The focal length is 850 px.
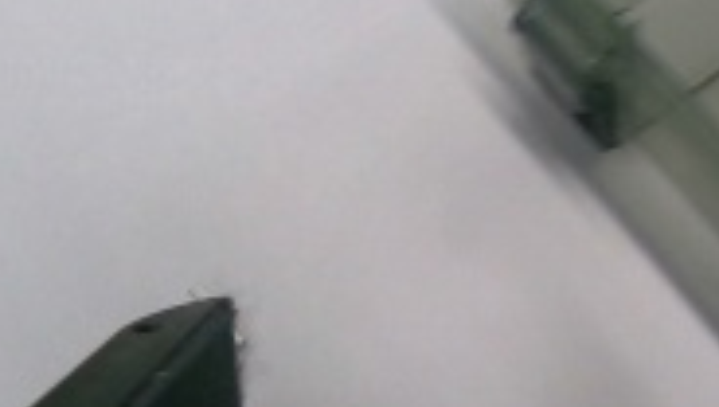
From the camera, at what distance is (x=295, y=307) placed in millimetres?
192

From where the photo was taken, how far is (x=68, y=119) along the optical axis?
233mm

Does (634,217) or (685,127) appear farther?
(634,217)

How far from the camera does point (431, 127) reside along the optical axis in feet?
0.656

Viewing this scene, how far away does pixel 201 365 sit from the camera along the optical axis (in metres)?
0.089

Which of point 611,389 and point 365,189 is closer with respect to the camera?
point 611,389

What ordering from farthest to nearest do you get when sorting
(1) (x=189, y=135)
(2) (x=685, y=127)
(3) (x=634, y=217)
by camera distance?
(1) (x=189, y=135) > (3) (x=634, y=217) > (2) (x=685, y=127)

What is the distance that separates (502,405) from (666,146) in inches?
2.39

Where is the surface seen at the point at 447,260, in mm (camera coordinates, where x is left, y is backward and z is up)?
(-19, -185, -12)

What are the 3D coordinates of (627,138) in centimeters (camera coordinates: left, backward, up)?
(-5.6, -17.4, 1.4)

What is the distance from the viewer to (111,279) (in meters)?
0.209

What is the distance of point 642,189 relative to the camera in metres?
0.178

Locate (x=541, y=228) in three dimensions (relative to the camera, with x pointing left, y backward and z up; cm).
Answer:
(-3.9, -18.1, -0.5)

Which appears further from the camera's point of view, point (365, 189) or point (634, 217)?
point (365, 189)

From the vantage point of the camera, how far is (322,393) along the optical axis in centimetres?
18.1

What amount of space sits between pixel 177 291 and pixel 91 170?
4.2 centimetres

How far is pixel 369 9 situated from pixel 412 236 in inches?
2.46

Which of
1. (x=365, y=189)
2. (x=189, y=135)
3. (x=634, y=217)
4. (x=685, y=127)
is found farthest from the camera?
(x=189, y=135)

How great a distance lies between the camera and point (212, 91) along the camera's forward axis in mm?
223

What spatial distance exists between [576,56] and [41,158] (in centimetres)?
14.0

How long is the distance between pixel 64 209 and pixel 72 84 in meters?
0.035

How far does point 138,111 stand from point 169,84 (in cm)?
1.0

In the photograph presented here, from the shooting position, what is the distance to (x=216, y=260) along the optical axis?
0.665ft
